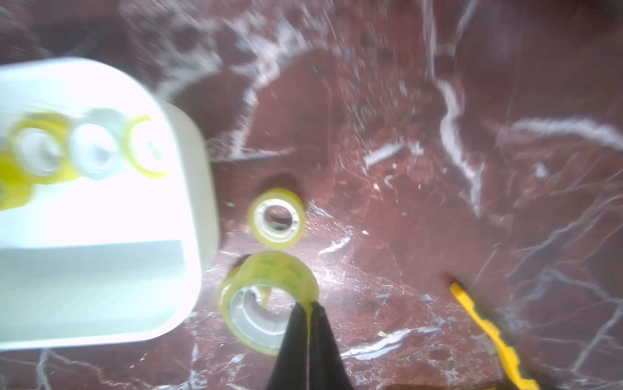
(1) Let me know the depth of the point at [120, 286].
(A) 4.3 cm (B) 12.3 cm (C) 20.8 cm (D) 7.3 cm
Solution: (C) 20.8 cm
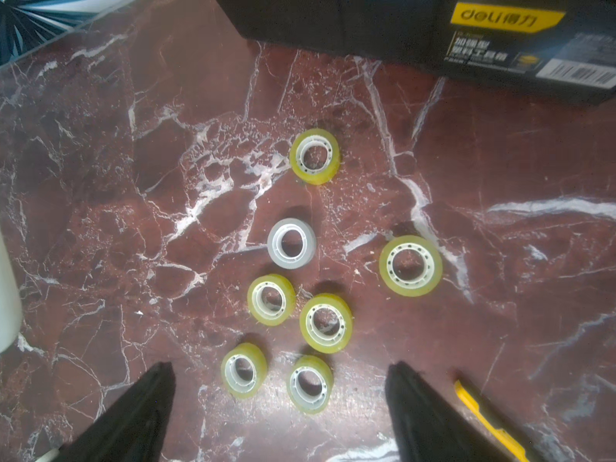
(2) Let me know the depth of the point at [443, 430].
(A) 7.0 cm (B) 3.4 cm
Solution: (A) 7.0 cm
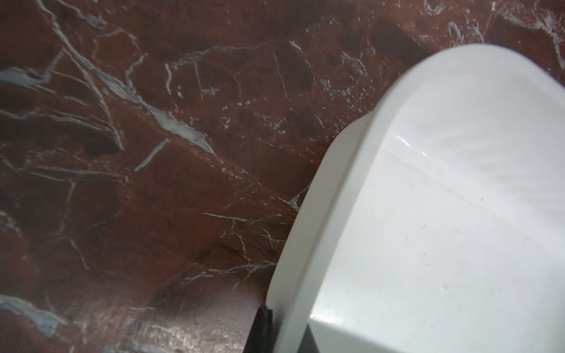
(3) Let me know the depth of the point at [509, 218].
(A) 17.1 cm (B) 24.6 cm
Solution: (A) 17.1 cm
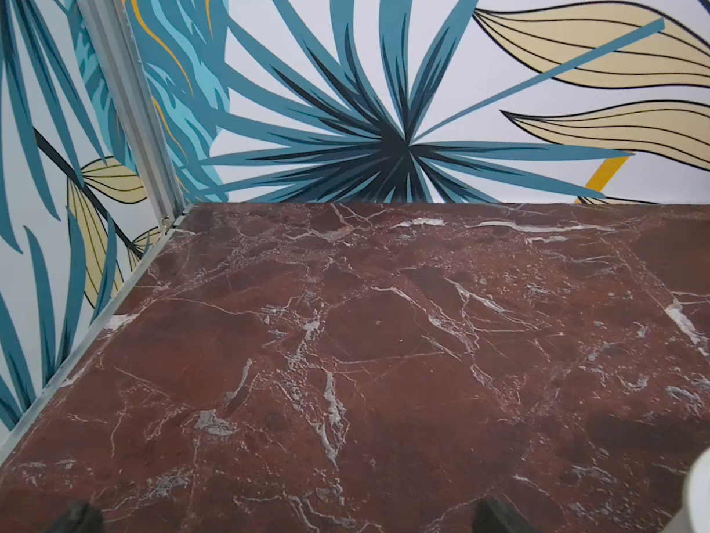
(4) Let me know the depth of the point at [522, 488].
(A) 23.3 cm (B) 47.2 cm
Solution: (A) 23.3 cm
